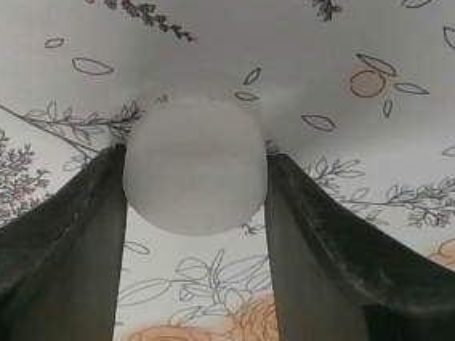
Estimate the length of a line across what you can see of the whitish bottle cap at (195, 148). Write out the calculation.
Physical size ~ 3.1 cm
Opposite edges: (195, 96), (195, 236)
Apparent size = 236 - 96 = 140 px
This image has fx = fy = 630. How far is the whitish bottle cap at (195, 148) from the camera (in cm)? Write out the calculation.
Depth = focal length * physical size / apparent size = 630 * 3.1 / 140 = 13.9 cm
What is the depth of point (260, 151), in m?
0.140
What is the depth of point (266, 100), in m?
0.138
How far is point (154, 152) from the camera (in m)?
0.135
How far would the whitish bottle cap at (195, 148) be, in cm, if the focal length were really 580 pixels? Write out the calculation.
Depth = focal length * physical size / apparent size = 580 * 3.1 / 140 = 12.8 cm
